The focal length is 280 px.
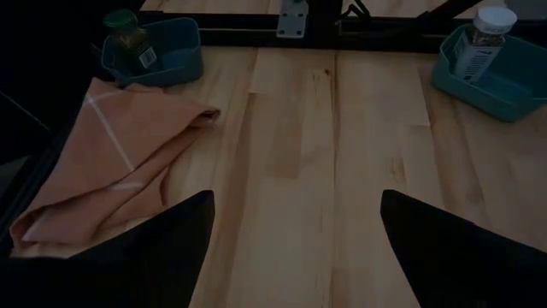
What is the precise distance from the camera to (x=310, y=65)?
0.49 meters

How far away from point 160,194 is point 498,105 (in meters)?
0.47

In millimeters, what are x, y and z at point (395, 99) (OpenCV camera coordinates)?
(189, -90, 435)

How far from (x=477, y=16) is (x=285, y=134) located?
0.990ft

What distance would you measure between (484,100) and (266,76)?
33.2cm

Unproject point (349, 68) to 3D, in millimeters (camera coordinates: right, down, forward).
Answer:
(128, -152, 478)

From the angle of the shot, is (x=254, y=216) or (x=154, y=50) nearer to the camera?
(x=254, y=216)

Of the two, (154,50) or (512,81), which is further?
(154,50)

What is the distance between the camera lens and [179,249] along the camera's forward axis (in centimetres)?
7.6

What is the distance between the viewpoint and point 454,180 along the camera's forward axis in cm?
35.6

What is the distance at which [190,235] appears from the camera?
82 millimetres

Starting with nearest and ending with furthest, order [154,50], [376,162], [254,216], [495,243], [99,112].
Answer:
1. [495,243]
2. [254,216]
3. [376,162]
4. [99,112]
5. [154,50]

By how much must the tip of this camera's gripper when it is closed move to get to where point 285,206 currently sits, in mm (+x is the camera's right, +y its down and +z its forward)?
(2, 44, 241)

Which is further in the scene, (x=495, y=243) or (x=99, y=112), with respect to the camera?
(x=99, y=112)

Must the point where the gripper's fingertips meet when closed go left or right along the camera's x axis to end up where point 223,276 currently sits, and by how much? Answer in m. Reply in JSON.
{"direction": "left", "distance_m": 0.068}

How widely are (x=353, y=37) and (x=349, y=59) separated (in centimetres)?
4.0

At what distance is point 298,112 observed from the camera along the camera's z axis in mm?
432

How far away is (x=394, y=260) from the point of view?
1.011 ft

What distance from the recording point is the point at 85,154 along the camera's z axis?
383mm

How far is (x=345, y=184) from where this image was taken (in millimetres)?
362

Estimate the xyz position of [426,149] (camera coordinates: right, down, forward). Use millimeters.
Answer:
(211, -10, 383)

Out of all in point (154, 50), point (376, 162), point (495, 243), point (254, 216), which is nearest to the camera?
point (495, 243)

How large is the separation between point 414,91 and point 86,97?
1.695 ft

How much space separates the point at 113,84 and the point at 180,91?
0.353 ft

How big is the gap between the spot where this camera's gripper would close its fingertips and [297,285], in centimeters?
22.7

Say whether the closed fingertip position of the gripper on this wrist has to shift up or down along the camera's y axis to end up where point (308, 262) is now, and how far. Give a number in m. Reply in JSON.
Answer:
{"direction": "down", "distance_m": 0.100}

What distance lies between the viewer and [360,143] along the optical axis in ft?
1.29
